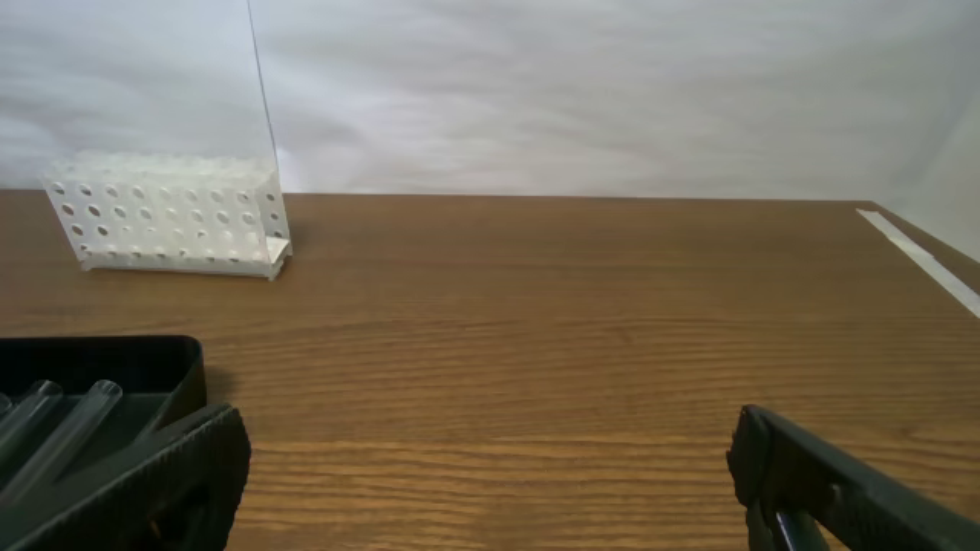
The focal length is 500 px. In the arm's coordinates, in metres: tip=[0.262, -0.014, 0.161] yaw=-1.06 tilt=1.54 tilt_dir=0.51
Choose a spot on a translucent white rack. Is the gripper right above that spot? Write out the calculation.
Translucent white rack: pixel (158, 211)
Where the gripper would land: below the image
Offset right in the image ≈ -0.287 m
Offset up in the image ≈ 0.326 m
Image right, in the arm's axes = (cos(yaw), sin(yaw)) = (cos(-1.06), sin(-1.06)) = (0.489, -0.872)
Image up, in the arm's axes = (-sin(yaw), cos(yaw)) = (0.872, 0.489)
Move = offset right * image right + offset up * image up = -0.287 * (0.489, -0.872) + 0.326 * (0.872, 0.489) = (0.144, 0.410) m
Target = tip + move = (0.262, -0.014) + (0.144, 0.410) = (0.406, 0.396) m
Distance to move = sqrt(0.144^2 + 0.410^2) = 0.435 m
Lined up (within 0.02 m)? 0.435 >= 0.02, so no
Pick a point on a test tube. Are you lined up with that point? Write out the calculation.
Test tube: pixel (66, 441)
Where the gripper would land: below the image
Offset right in the image ≈ -0.240 m
Offset up in the image ≈ 0.126 m
Image right, in the arm's axes = (cos(yaw), sin(yaw)) = (cos(-1.06), sin(-1.06)) = (0.489, -0.872)
Image up, in the arm's axes = (-sin(yaw), cos(yaw)) = (0.872, 0.489)
Move = offset right * image right + offset up * image up = -0.240 * (0.489, -0.872) + 0.126 * (0.872, 0.489) = (-0.007, 0.271) m
Target = tip + move = (0.262, -0.014) + (-0.007, 0.271) = (0.255, 0.257) m
Distance to move = sqrt((-0.007)^2 + 0.271^2) = 0.271 m
Lined up (within 0.02 m)? 0.271 >= 0.02, so no
